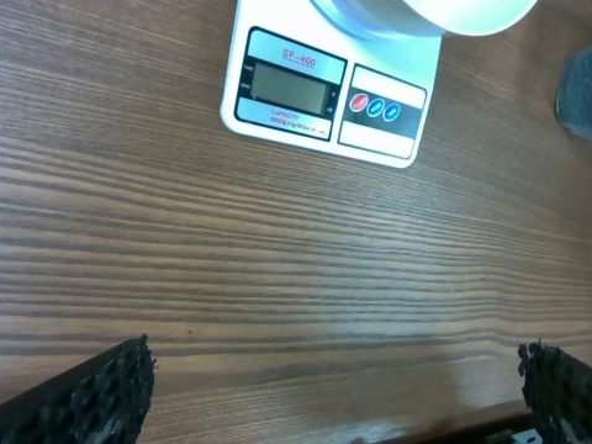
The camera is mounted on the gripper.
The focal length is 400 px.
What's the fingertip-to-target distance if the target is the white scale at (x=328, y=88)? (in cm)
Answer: 20.9
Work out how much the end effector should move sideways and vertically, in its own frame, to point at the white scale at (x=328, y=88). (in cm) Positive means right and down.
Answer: -1.2, -3.6
